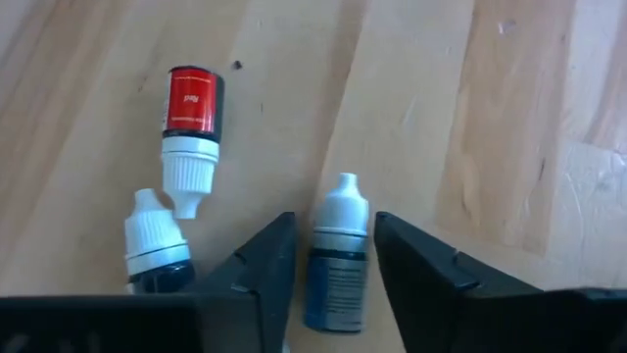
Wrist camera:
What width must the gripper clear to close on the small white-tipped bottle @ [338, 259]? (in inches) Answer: It's about 0.7 inches across.
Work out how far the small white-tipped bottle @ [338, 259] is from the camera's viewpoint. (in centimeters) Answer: About 9.7 centimeters from the camera.
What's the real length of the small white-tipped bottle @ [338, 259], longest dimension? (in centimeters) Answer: It measures roughly 4.9 centimeters.
